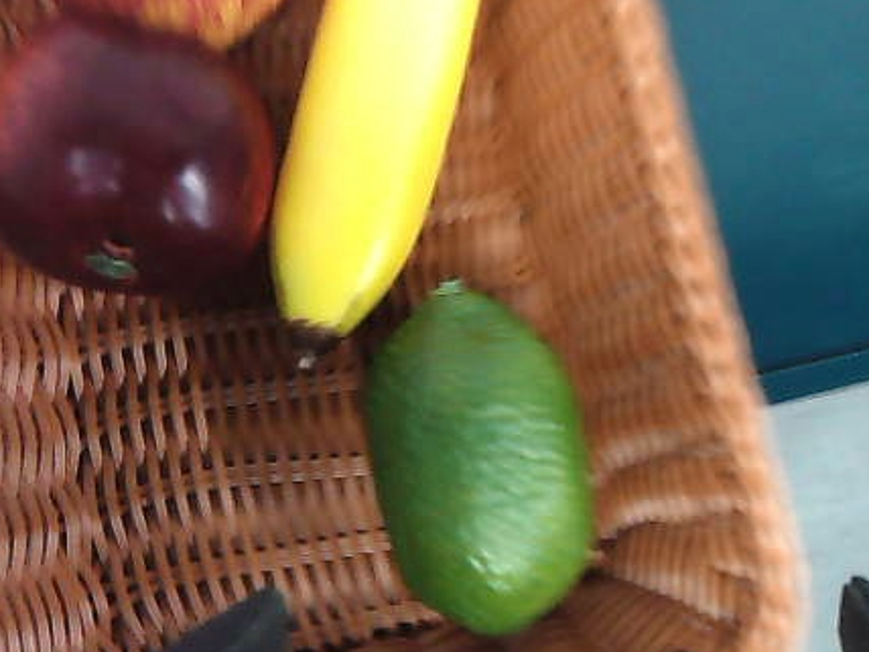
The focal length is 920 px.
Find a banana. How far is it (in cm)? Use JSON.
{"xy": [380, 100], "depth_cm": 22.7}
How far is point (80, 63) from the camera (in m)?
0.196
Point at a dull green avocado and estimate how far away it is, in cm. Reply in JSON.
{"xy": [482, 458], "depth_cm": 20.7}
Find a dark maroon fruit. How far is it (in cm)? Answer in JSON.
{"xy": [126, 155], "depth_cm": 19.7}
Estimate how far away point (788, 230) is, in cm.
30.4
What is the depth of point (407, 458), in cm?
21.3
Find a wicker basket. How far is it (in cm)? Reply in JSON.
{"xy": [695, 305], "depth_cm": 22.6}
